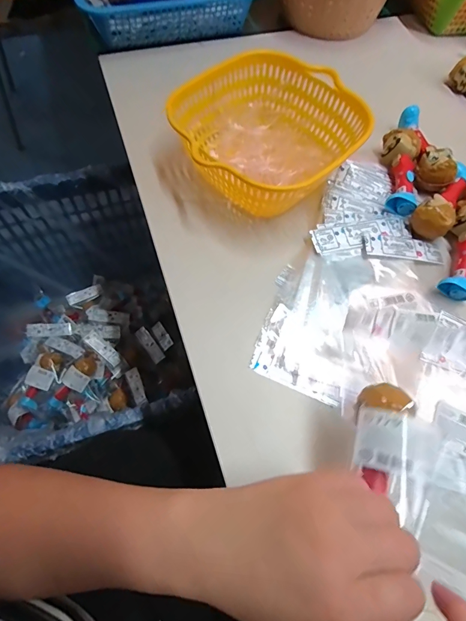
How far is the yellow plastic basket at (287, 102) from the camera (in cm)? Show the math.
Opposite edges: (209, 68), (322, 184)
Real size ≈ 19.2 cm
Apparent size = √((322 − 209)² + (184 − 68)²) = 162 px
Focal length ≈ 360 px
Distance = focal length × real size / apparent size = 360 × 19.2 / 162 = 42.7 cm
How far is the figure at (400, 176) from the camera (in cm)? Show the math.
Opposite edges: (401, 128), (397, 215)
Real size ≈ 10.5 cm
Apparent size = √((401 − 397)² + (215 − 128)²) = 87 px
Distance = focal length × real size / apparent size = 360 × 10.5 / 87 = 43.4 cm
